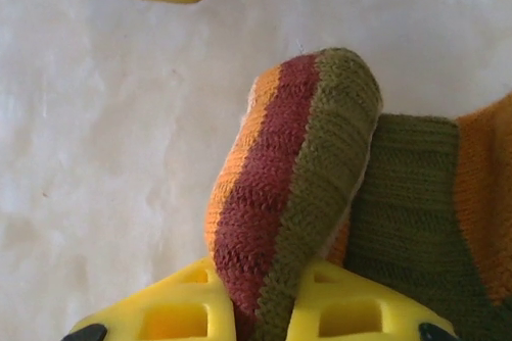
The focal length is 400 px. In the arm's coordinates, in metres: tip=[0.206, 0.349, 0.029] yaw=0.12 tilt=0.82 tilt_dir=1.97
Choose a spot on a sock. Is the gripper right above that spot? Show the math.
Sock: pixel (305, 187)
Where the gripper would land: (265, 279)
Gap right in the picture ≈ 0.017 m
Gap up in the picture ≈ 0.018 m
Picture right, in the arm's axes = (cos(yaw), sin(yaw)) = (cos(0.12), sin(0.12)) = (0.993, 0.120)
Picture up, in the arm's axes = (-sin(yaw), cos(yaw)) = (-0.120, 0.993)
Move = gap right * picture right + gap up * picture up = 0.017 * (0.993, 0.120) + 0.018 * (-0.120, 0.993) = (0.015, 0.020) m
New position = tip + move = (0.206, 0.349) + (0.015, 0.020) = (0.221, 0.369) m
Distance to move = sqrt(0.015^2 + 0.020^2) = 0.025 m
Lined up (within 0.02 m)? 0.025 >= 0.02, so no
